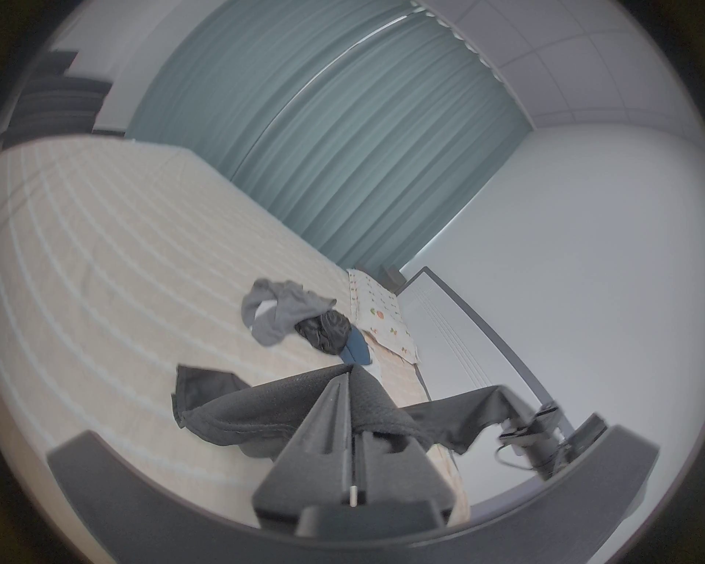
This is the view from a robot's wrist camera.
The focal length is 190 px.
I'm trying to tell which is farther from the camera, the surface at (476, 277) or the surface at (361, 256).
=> surface at (361, 256)
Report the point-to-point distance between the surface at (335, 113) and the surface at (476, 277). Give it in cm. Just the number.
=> 156.2
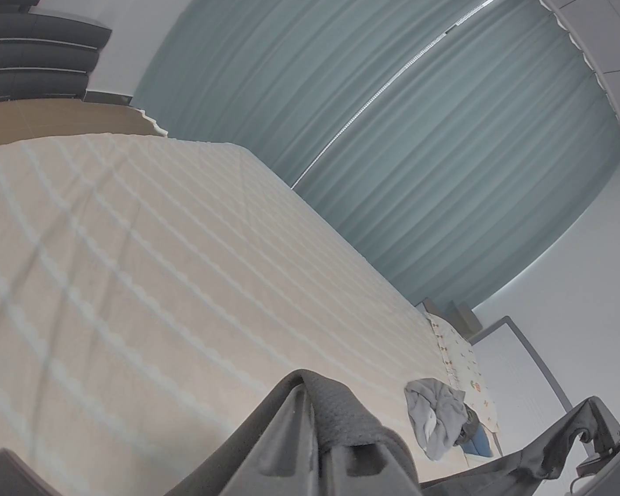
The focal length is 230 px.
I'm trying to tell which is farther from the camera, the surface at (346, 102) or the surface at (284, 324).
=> surface at (346, 102)
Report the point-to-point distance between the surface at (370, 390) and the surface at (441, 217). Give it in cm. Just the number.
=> 132.2
